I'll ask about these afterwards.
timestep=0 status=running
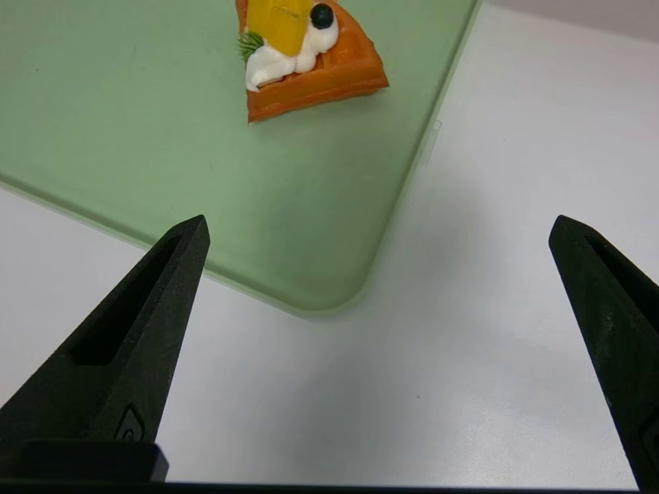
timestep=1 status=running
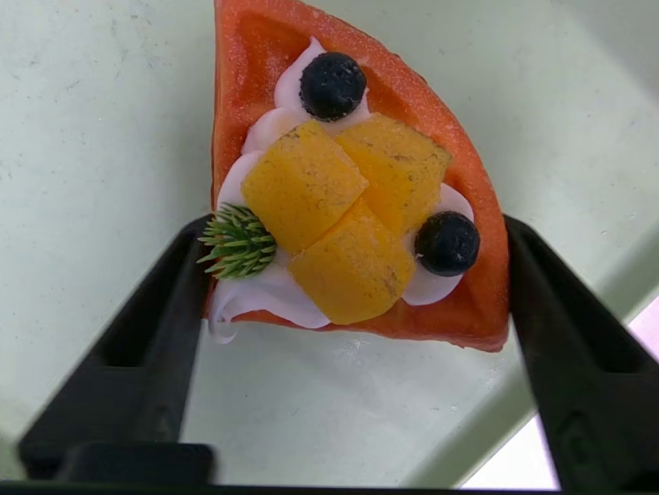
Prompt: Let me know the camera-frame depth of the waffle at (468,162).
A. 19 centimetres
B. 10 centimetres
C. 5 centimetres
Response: B

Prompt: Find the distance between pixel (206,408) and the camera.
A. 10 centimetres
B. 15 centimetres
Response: B

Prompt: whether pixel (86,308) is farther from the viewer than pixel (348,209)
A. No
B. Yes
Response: B

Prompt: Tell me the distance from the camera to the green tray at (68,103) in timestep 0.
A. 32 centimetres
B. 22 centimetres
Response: A

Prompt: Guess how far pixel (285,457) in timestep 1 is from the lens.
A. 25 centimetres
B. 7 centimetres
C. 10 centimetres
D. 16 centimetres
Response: D

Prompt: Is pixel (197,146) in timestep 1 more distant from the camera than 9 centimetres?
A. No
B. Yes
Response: B

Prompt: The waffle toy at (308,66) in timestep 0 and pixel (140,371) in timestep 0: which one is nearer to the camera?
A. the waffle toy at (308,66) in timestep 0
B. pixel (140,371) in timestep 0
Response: B

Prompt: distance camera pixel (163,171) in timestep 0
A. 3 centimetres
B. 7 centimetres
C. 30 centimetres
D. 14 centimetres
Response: C

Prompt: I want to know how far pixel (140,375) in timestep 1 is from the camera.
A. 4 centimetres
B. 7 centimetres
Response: B

